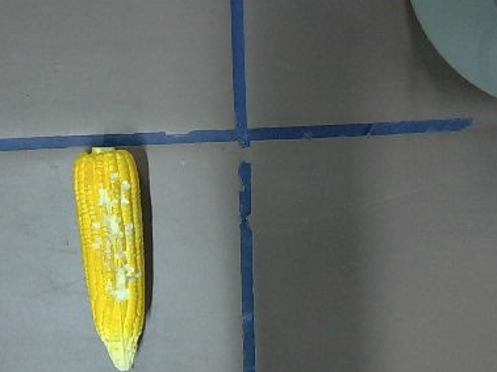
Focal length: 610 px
**depth of the corn**
456 millimetres

**If you measured the corn with a tape, what would you get along its longest side?**
180 millimetres

**Give me the width of the corn, please.**
46 millimetres

